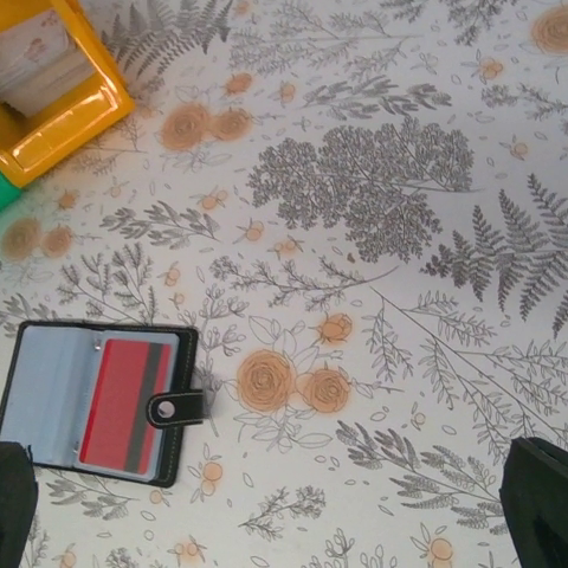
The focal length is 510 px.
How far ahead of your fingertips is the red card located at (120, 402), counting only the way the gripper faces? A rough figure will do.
Along the tool axis, the red card located at (120, 402) sits beyond the tool tip by 20 cm.
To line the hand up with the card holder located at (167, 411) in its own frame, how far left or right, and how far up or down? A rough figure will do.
The alignment correction needed for the card holder located at (167, 411) in the gripper's frame is 6 cm left and 13 cm down.
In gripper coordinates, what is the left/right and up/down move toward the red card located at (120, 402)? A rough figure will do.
The in-plane displacement from the gripper axis to the red card located at (120, 402) amounts to 10 cm left and 15 cm down.
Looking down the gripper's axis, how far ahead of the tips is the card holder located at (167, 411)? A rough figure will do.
The forward distance from the fingertips along the gripper's pointing direction to the card holder located at (167, 411) is 17 cm.
